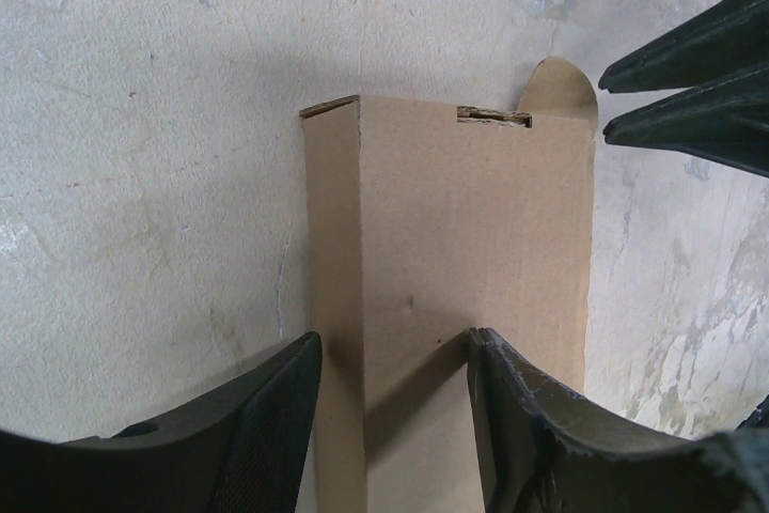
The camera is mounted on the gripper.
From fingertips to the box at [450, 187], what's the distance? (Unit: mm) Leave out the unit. 50
